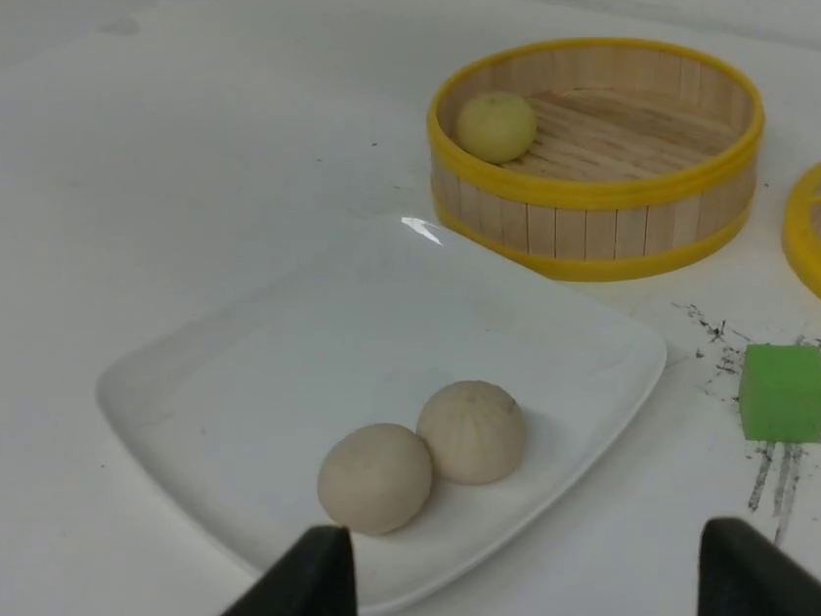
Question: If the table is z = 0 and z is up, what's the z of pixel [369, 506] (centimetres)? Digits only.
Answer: 3.1

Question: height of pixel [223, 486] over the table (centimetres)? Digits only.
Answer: 0.0

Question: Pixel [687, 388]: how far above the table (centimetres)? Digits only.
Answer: 0.0

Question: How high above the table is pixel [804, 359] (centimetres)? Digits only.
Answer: 3.3

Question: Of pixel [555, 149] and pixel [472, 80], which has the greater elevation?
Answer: pixel [472, 80]

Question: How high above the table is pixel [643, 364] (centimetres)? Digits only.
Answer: 1.8

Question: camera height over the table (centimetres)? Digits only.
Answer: 32.5

